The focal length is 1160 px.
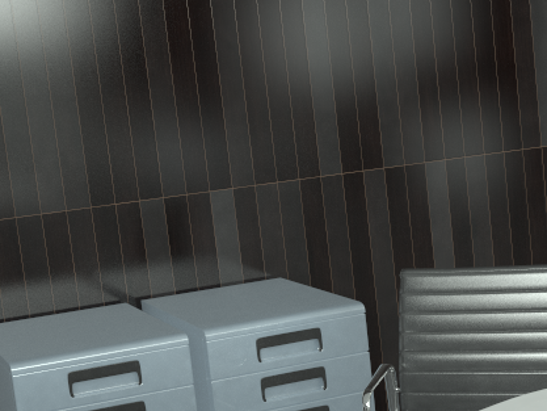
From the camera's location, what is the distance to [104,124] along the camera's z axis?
3457 millimetres

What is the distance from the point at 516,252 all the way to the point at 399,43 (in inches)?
33.2

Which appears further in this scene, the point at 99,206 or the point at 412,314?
the point at 99,206

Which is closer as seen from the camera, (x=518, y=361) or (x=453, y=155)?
(x=518, y=361)

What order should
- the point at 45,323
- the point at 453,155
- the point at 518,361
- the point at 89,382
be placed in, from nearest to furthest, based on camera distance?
the point at 518,361 → the point at 89,382 → the point at 45,323 → the point at 453,155

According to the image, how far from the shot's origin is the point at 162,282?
3574 mm

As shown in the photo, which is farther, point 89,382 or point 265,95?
point 265,95

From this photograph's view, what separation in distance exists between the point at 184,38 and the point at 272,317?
3.11 feet

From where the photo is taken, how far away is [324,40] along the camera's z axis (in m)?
3.73

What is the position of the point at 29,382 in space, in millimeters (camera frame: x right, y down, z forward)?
(-604, 439, 2843)

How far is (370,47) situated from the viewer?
3804 mm

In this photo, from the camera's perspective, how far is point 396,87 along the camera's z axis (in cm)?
385

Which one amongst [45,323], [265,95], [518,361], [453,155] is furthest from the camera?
[453,155]

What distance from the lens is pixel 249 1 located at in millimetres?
3625

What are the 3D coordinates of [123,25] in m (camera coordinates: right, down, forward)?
(-0.45, -0.54, 3.46)

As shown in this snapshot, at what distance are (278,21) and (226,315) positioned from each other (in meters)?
1.01

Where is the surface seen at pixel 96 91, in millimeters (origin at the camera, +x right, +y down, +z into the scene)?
(-528, -341, 3439)

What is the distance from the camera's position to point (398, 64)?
385 centimetres

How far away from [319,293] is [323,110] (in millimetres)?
663

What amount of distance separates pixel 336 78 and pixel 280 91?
20 centimetres

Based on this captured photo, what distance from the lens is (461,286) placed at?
2.69m

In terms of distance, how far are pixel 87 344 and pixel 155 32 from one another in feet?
3.41

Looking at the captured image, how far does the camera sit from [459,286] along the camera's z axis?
270cm
